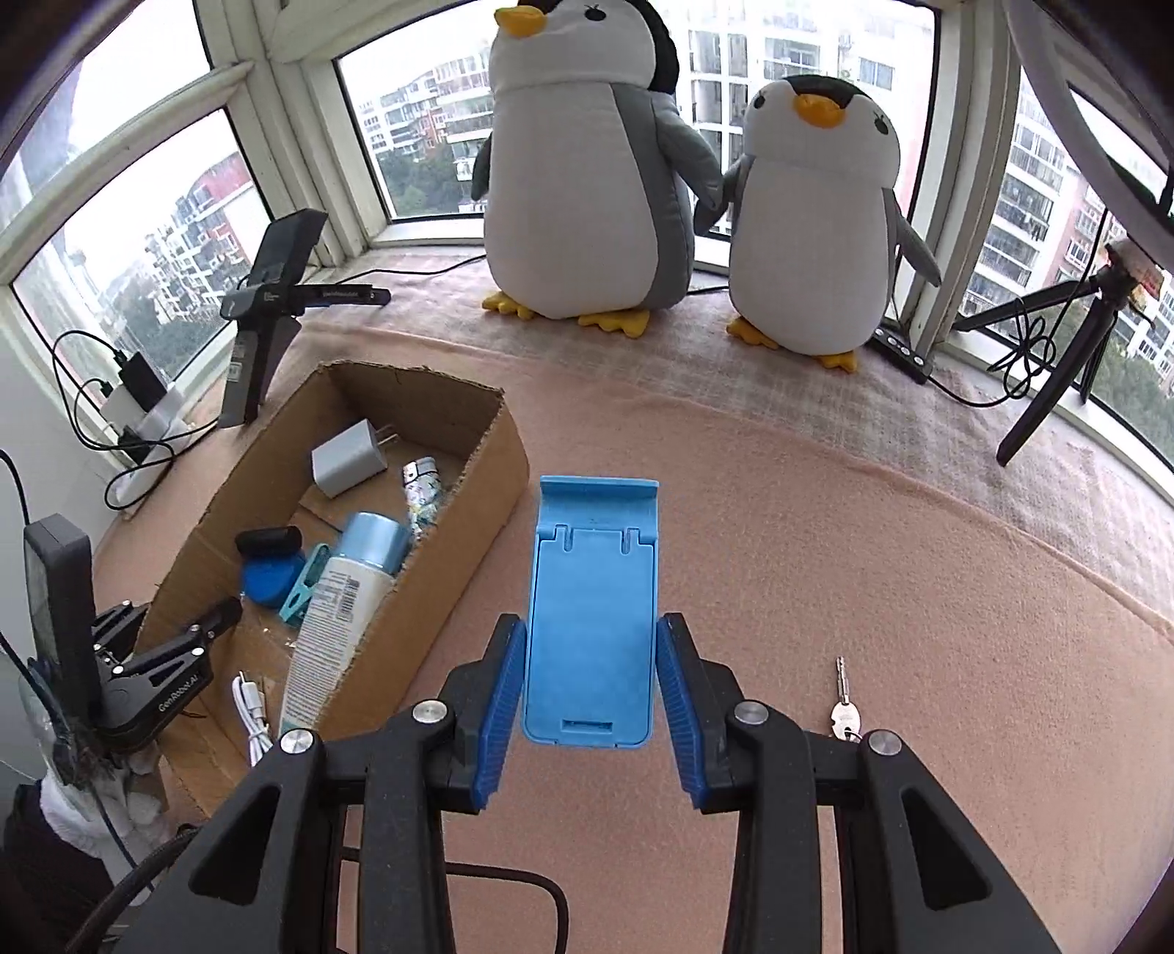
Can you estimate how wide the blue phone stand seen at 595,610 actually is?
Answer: About 3.4 centimetres, judging by the image.
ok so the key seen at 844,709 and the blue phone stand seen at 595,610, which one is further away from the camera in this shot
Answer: the key
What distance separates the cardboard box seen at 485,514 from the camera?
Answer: It's about 22.2 centimetres away.
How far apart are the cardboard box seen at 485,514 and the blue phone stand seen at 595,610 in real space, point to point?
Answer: It comes to 12.0 centimetres.
